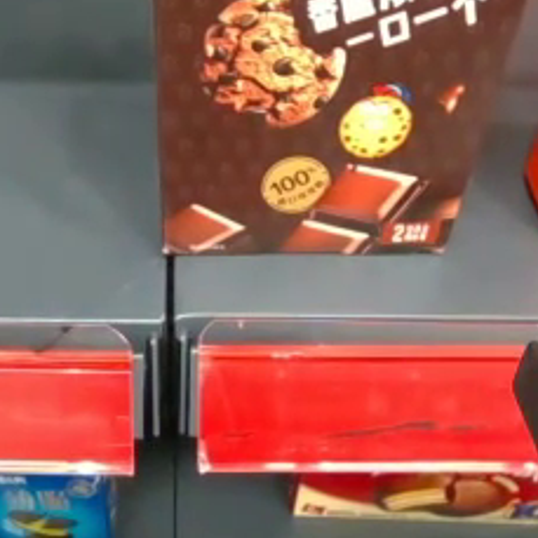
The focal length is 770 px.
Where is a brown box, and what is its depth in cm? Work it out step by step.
Pixel: (330, 62)
Opposite edges: (160, 109), (489, 109)
Span in pixels = 489 - 160 = 329 px
True span ≈ 8.7 cm
Depth = focal length · true span / span in pixels = 770 · 8.7 / 329 = 20.4 cm
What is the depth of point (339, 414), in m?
0.228
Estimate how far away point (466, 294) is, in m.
0.231
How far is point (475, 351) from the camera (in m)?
0.220
